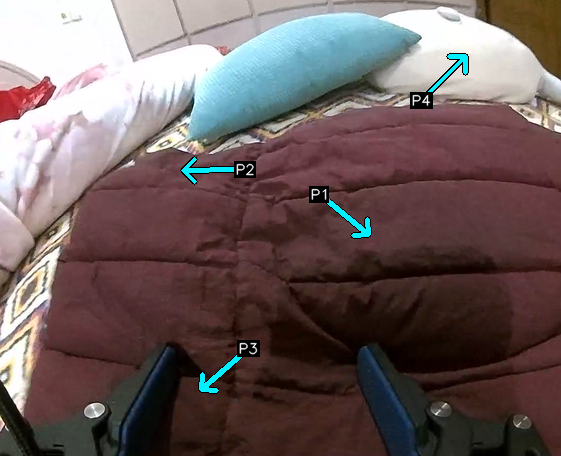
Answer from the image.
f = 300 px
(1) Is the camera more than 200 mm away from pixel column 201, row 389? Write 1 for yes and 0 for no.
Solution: 0
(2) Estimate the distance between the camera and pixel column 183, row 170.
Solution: Approx. 170 mm.
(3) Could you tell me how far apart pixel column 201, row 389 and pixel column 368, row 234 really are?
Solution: Approx. 89 mm.
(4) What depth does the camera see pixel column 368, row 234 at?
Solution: Approx. 119 mm.
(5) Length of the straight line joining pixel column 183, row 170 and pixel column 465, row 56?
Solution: Approx. 532 mm.
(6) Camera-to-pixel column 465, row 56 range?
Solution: Approx. 405 mm.
